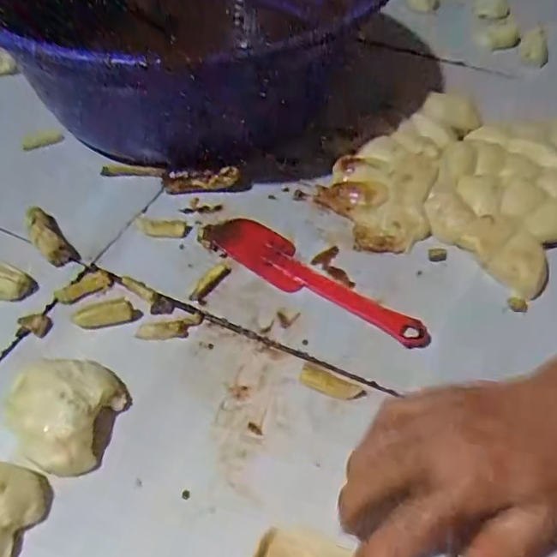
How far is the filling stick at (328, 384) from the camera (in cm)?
39.4
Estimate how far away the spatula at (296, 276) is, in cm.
45.7
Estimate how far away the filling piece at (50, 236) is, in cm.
48.0
